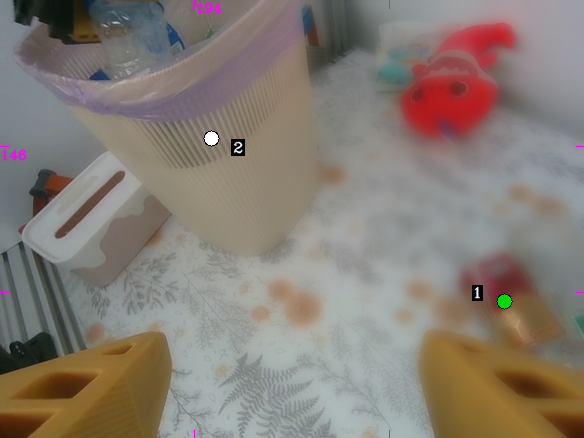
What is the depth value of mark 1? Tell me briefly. Somewhere near 35.0 centimetres.
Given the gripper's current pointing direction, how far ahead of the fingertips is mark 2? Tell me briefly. Looks like 25.3 centimetres.
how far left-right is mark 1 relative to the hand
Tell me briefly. That's 20.6 centimetres right.
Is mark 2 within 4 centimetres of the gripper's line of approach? No
